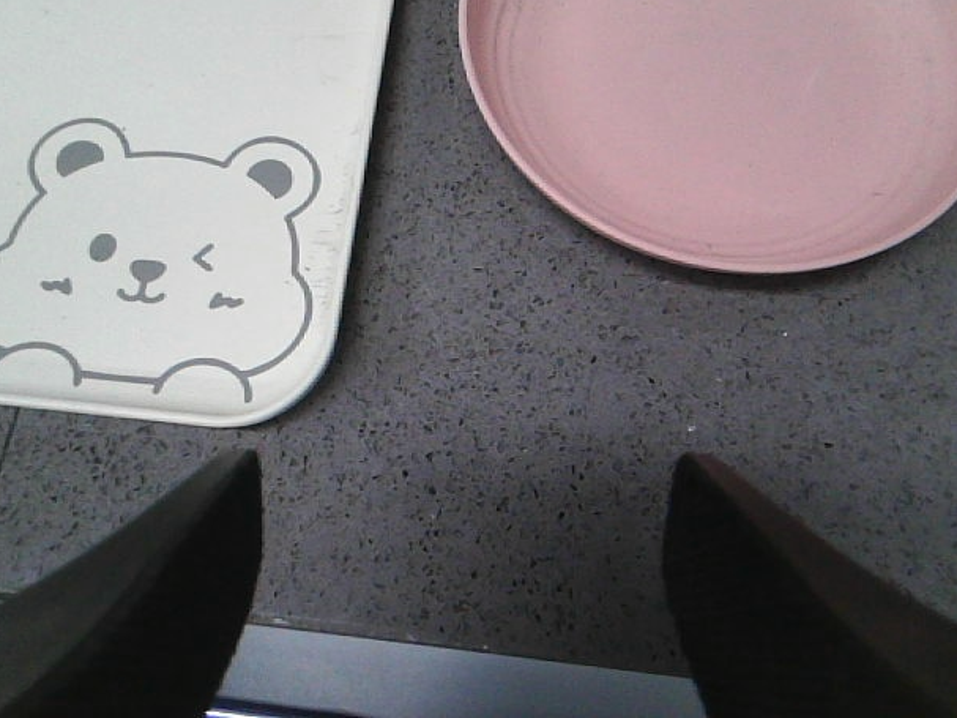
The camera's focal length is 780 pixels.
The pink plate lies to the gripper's right.
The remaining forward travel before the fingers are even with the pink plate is twenty-one centimetres.
